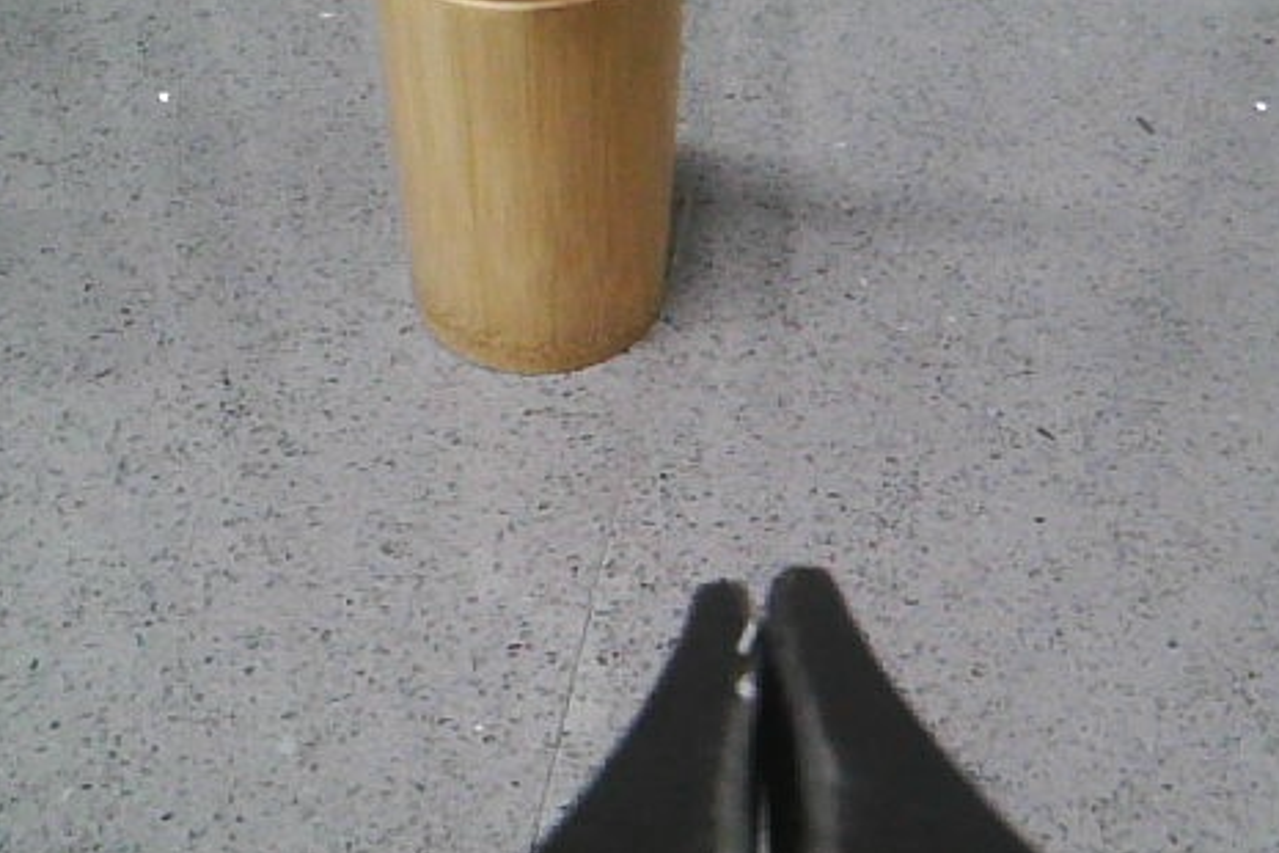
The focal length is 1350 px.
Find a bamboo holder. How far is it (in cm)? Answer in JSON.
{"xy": [529, 78], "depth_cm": 33.0}
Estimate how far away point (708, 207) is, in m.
0.472
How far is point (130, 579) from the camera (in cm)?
34.4
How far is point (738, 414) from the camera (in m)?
0.403
